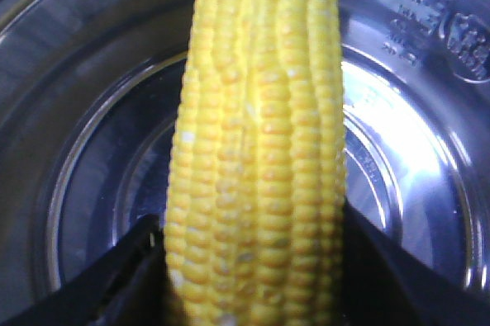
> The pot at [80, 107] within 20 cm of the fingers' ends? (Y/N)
Y.
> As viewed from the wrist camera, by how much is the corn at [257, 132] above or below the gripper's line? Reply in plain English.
From the hand camera's perspective, the corn at [257, 132] is offset from the gripper centerline by 3.9 cm up.
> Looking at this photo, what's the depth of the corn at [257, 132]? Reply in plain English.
Looking through the camera, the corn at [257, 132] is about 9.1 cm away.
